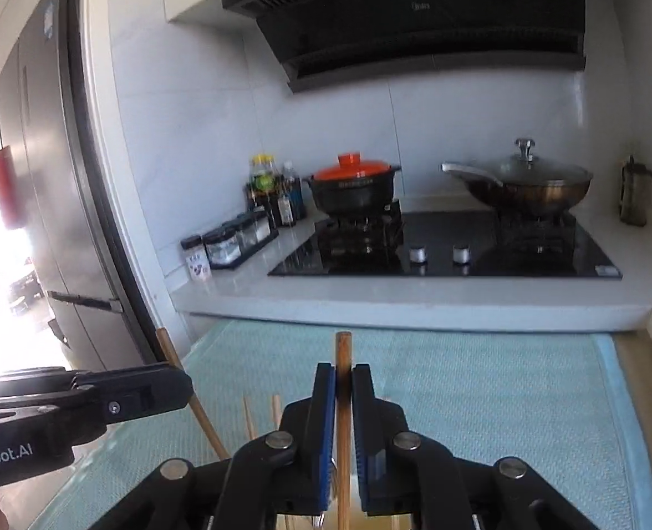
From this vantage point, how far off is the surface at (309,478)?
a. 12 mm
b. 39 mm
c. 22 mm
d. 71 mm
d. 71 mm
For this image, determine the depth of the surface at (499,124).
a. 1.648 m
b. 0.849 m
b. 0.849 m
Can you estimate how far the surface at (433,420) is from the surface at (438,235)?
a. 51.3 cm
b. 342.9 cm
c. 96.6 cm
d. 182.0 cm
a. 51.3 cm
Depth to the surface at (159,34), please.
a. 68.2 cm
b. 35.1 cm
a. 68.2 cm
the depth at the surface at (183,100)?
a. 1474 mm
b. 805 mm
b. 805 mm
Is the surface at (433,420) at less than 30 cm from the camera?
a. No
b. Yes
a. No
